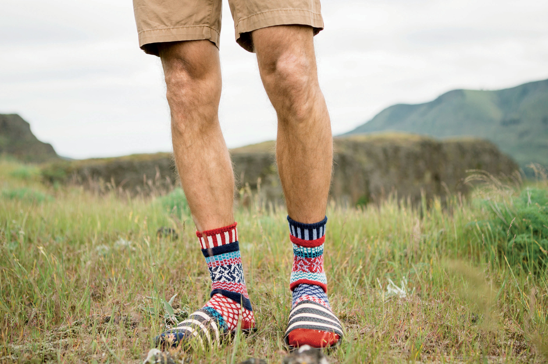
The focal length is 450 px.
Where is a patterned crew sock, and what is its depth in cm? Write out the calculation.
Pixel: (309, 289)
Edges: (305, 223), (314, 346)
Size in the image = √((314 - 305)² + (346 - 223)²) = 123 px
Physical size ≈ 31.7 cm
Depth = focal length · physical size / size in the image = 450 · 31.7 / 123 = 116.0 cm
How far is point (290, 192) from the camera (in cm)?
115.7
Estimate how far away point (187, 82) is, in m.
1.195
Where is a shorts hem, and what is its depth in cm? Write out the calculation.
Pixel: (275, 21)
Edges: (234, 30), (321, 14)
Size in the image = √((321 - 234)² + (30 - 14)²) = 88 px
Physical size ≈ 21.0 cm
Depth = focal length · physical size / size in the image = 450 · 21.0 / 88 = 107.4 cm
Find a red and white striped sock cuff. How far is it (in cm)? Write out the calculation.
Pixel: (218, 236)
Edges: (199, 240), (237, 232)
Size in the image = √((237 - 199)² + (240 - 232)²) = 39 px
Physical size ≈ 10.3 cm
Depth = focal length · physical size / size in the image = 450 · 10.3 / 39 = 118.8 cm
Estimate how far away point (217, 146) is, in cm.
123.8
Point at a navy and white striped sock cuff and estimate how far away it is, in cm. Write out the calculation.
Pixel: (307, 229)
Edges: (289, 228), (325, 230)
Size in the image = √((325 - 289)² + (230 - 228)²) = 36 px
Physical size ≈ 9.2 cm
Depth = focal length · physical size / size in the image = 450 · 9.2 / 36 = 115.0 cm
